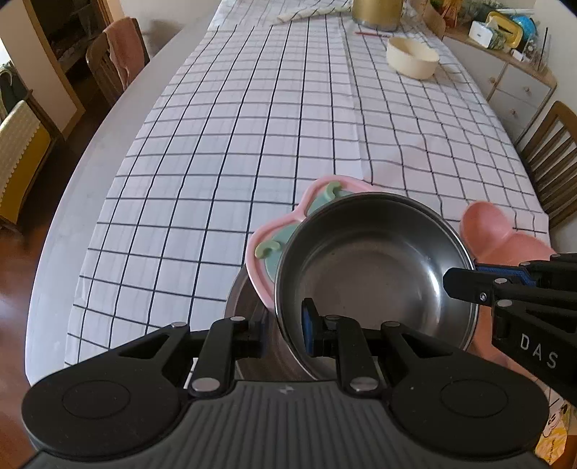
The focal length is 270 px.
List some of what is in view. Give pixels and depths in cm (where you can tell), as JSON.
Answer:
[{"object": "cabinet", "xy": [515, 83]}, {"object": "cream bowl", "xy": [413, 58], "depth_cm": 38.2}, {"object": "checked tablecloth", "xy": [252, 126], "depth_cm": 36.8}]

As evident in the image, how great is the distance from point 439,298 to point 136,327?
0.939 ft

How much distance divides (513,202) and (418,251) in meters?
0.32

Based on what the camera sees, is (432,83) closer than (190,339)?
No

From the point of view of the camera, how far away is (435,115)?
38.5cm

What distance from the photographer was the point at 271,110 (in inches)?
15.08

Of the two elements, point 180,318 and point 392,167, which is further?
point 392,167

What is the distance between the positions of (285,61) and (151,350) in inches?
21.57

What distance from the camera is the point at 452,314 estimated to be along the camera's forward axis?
0.478 feet

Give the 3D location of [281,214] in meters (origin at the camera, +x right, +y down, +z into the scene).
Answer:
(-0.005, -0.030, 0.305)

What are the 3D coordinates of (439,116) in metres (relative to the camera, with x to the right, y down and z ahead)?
(0.273, -0.220, 0.385)

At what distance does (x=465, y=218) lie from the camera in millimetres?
233

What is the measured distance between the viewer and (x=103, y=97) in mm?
1669

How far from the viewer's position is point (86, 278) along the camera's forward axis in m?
0.27

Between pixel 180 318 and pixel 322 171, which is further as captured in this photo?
pixel 322 171

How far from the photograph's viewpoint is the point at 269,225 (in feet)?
0.56

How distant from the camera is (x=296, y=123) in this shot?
369 millimetres

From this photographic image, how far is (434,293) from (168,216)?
0.29 meters
